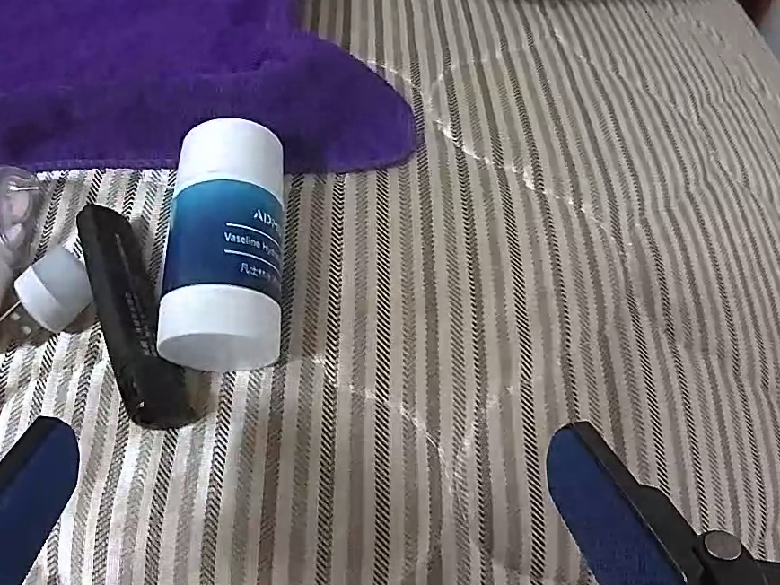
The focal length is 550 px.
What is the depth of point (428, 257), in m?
0.189
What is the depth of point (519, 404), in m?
0.164
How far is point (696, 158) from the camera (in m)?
0.219
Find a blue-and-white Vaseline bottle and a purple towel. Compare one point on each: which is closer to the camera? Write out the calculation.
Blue-and-white Vaseline bottle: pixel (220, 316), depth ≈ 14.4 cm
Purple towel: pixel (70, 32), depth ≈ 24.9 cm
Comparison: 14.4 < 24.9
Answer: blue-and-white Vaseline bottle
